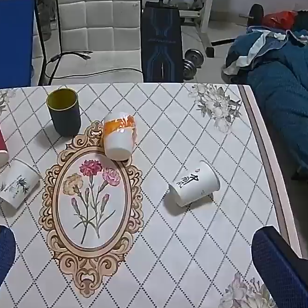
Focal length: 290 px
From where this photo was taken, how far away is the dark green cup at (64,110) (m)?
0.610 m

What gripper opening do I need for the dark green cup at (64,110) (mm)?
68 mm

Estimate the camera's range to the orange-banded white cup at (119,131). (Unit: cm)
62.4 cm

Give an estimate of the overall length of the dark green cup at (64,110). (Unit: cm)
12.1 cm

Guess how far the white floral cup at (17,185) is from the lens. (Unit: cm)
55.3 cm

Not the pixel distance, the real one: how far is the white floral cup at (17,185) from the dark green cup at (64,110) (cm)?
18.8 cm

